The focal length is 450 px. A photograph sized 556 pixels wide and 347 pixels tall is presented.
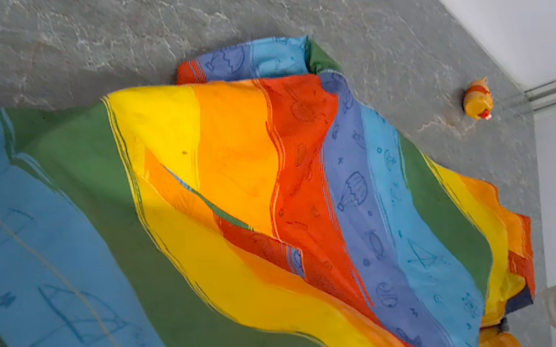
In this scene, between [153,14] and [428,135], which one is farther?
[428,135]

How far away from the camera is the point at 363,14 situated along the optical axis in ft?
1.625

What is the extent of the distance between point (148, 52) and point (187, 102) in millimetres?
47

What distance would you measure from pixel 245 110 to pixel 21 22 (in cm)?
13.4

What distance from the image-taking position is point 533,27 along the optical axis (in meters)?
0.740

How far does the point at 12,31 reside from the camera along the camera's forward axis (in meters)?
0.223

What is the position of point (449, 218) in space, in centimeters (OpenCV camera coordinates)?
(13.3, 3.7, 39.2)

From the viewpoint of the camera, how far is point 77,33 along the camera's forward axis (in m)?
0.251

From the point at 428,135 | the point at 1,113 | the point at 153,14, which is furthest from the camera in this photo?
the point at 428,135

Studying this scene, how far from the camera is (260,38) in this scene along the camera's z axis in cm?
36.7

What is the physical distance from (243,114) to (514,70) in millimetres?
666

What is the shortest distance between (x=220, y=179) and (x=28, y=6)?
5.22 inches

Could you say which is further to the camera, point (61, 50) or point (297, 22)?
point (297, 22)

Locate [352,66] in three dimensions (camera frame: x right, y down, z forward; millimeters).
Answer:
(63, -88, 459)

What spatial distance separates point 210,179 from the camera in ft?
0.874

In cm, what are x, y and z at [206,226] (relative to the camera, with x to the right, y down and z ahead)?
(-4.0, 2.8, 24.5)

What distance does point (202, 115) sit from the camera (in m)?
0.270

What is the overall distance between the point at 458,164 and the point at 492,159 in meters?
0.108

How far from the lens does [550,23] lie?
28.95 inches

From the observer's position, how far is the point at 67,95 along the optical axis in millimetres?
236

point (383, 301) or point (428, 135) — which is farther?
point (428, 135)

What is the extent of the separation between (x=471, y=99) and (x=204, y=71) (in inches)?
16.53

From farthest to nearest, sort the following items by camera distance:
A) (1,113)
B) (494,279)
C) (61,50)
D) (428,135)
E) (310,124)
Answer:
(428,135) > (494,279) > (310,124) > (61,50) > (1,113)
